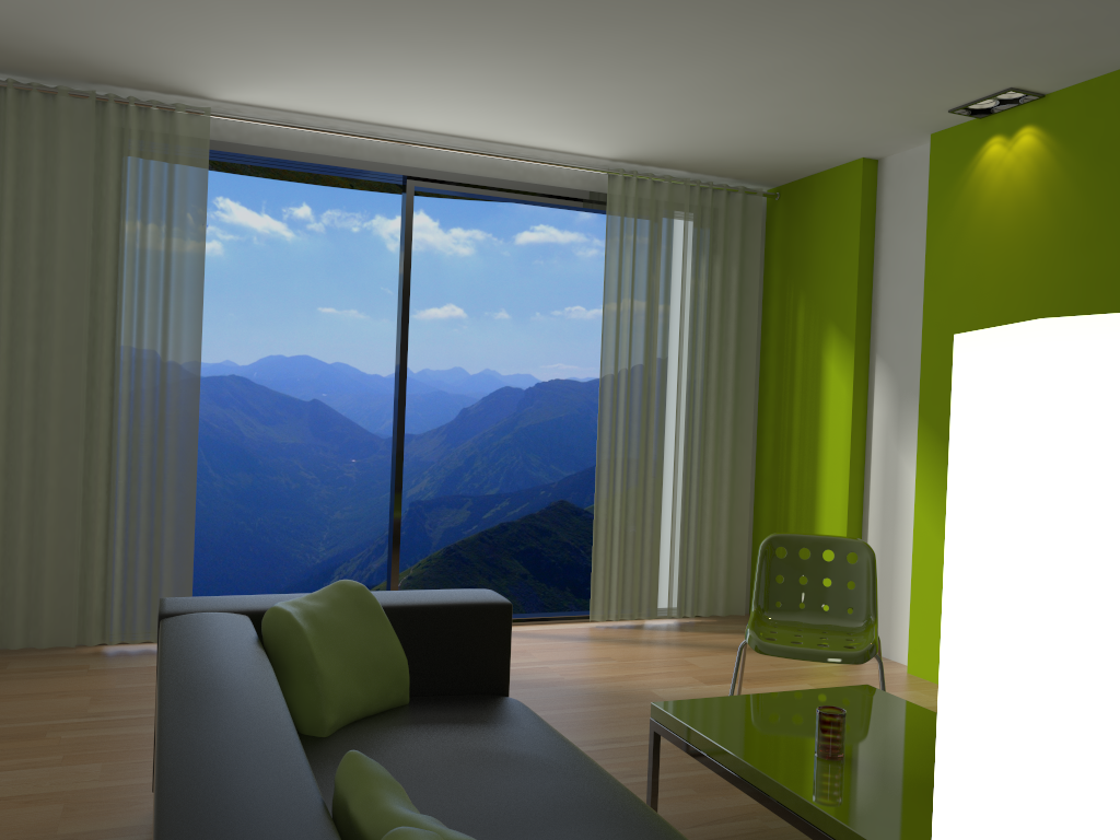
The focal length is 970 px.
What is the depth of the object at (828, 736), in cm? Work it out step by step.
Opposite edges: (831, 705), (828, 760)
Real size ≈ 14.1 cm
Size in pixels = √((831 − 828)² + (760 − 705)²) = 55 px
Depth = focal length × real size ÷ size in pixels = 970 × 14.1 ÷ 55 = 248.7 cm
